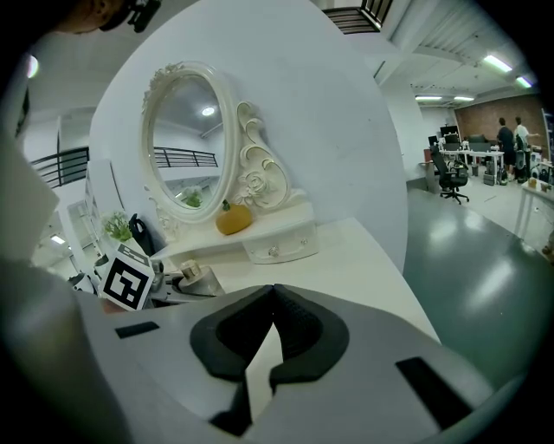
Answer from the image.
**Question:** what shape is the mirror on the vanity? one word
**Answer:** Oval

**Question:** Okay, the spot at x=252, y=275 versus the spot at x=189, y=271: which one's closer to the camera? Reply in plain English.
**Answer:** The spot at x=189, y=271 sits closer.

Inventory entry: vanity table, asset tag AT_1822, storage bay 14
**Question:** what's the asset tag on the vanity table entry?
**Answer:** AT_1822

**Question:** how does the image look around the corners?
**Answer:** Dark, with fisheye distortion

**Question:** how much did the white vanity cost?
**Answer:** Can't tell its price from a photo.

